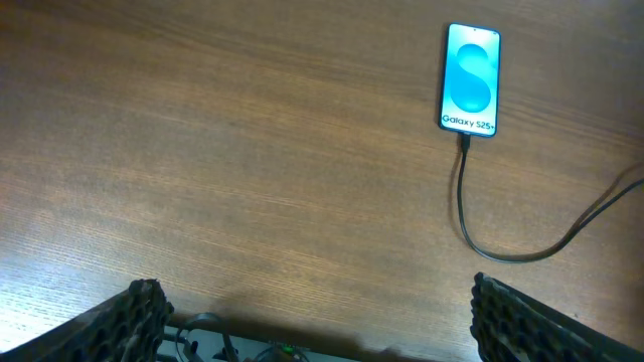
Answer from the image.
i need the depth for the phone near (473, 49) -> 43.9 cm
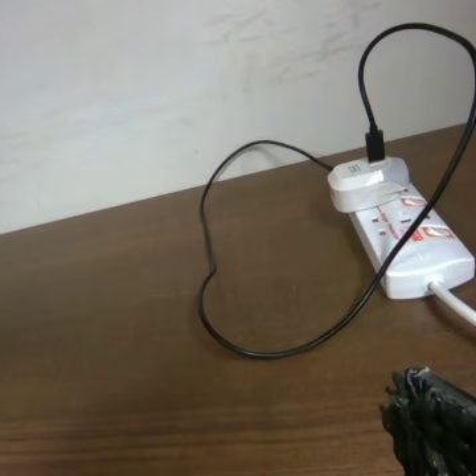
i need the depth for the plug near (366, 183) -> 38.6 cm
